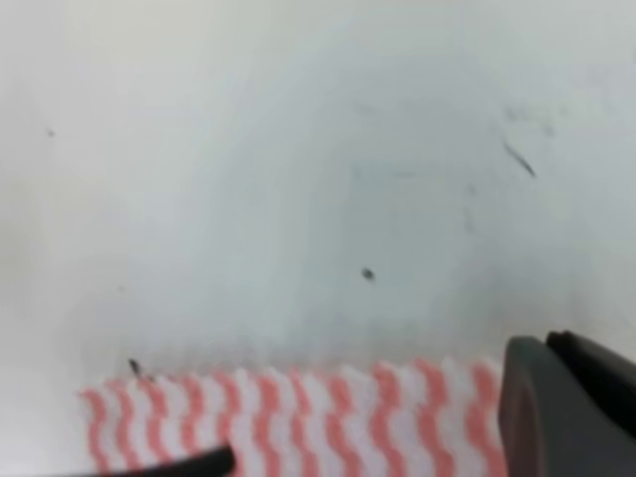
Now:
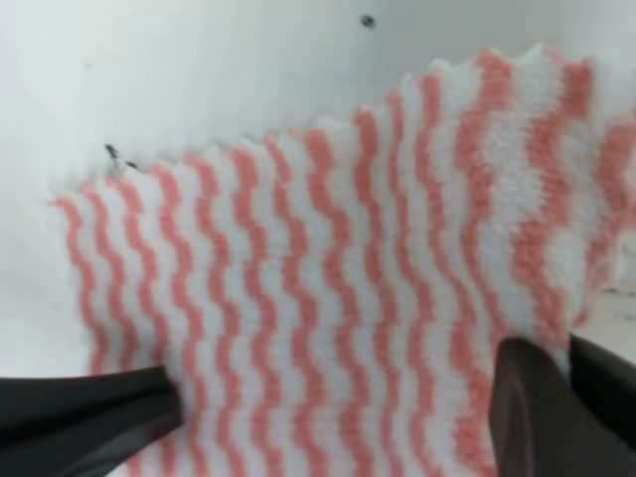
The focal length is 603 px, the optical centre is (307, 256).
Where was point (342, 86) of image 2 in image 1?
[345, 320]
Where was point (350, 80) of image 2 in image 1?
[352, 316]
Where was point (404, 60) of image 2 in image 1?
[398, 304]
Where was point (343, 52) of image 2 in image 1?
[346, 292]
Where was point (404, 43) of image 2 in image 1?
[398, 290]
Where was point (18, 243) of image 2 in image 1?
[26, 438]
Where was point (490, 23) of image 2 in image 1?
[468, 282]
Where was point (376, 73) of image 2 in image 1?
[374, 311]
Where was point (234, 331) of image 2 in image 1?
out of view
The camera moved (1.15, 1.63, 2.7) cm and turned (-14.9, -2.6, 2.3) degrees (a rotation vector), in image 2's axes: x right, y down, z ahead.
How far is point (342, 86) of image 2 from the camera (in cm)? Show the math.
Same point in image 1: (345, 320)
Lens distortion: small
Corrected for the turn = (345, 320) rotated by (14.9, 2.6, -2.3) degrees = (372, 160)
Parallax in y = 160 − 86 = 74 px
Pixels from centre = 160 − 256 = -96 px
Depth = (focal length × move down − pixels from centre × move ahead) / parallax = (603 × 1.63 − (-96) × 2.7) / 74 = (982.89 − (-259.2)) / 74 = 1242.09 / 74 = 16.8 cm
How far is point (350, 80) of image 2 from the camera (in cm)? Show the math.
Same point in image 1: (352, 316)
Lens distortion: small
Corrected for the turn = (352, 316) rotated by (14.9, 2.6, -2.3) degrees = (379, 156)
Parallax in y = 156 − 80 = 76 px
Pixels from centre = 156 − 256 = -100 px
Depth = (focal length × move down − pixels from centre × move ahead) / parallax = (603 × 1.63 − (-100) × 2.7) / 76 = (982.89 − (-270)) / 76 = 1252.89 / 76 = 16.5 cm
